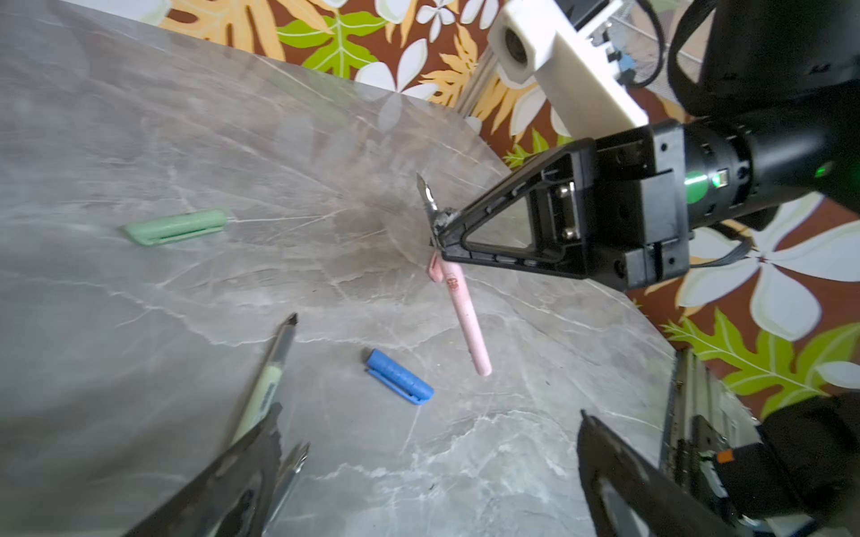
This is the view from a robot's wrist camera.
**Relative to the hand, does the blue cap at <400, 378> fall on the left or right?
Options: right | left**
left

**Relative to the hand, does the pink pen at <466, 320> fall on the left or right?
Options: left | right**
right

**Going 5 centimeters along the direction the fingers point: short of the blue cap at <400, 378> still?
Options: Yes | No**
Yes

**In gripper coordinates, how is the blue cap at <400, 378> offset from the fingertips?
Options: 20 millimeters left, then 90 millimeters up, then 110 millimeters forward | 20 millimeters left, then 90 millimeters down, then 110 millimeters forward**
20 millimeters left, then 90 millimeters down, then 110 millimeters forward

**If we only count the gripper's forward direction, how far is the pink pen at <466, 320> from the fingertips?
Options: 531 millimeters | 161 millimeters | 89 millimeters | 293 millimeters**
89 millimeters

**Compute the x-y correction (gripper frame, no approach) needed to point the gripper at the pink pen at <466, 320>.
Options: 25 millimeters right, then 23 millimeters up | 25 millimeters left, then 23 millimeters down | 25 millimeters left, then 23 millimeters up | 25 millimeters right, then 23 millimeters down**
25 millimeters right, then 23 millimeters down

